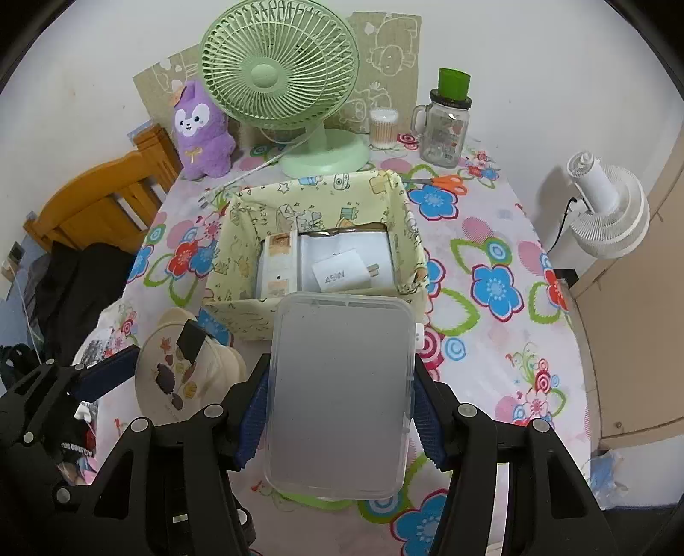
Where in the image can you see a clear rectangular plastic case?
[339,391]

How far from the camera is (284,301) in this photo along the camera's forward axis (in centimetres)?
10.7

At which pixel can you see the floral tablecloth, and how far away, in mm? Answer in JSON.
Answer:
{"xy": [491, 342], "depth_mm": 274}

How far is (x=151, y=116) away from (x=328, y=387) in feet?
2.295

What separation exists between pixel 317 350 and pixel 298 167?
16.62 inches

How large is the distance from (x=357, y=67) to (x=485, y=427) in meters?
0.362

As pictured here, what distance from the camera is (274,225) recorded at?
331 mm

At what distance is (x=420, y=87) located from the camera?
0.407 metres

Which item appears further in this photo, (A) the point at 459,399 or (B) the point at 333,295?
(A) the point at 459,399

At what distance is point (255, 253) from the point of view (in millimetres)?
331

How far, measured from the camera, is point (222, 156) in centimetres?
44.6

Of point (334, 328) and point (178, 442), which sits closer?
point (178, 442)

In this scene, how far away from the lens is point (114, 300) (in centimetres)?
61.9

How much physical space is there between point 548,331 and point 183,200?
682 millimetres

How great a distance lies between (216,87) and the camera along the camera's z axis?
0.800 ft

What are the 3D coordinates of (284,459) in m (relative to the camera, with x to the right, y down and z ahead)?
(-0.022, 0.067, 0.089)

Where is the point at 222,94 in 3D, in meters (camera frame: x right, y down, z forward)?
(-0.161, -0.271, 0.257)

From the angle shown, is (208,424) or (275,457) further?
(275,457)

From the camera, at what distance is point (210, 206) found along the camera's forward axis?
1.414 ft

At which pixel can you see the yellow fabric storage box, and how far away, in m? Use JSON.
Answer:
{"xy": [316, 239], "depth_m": 0.355}
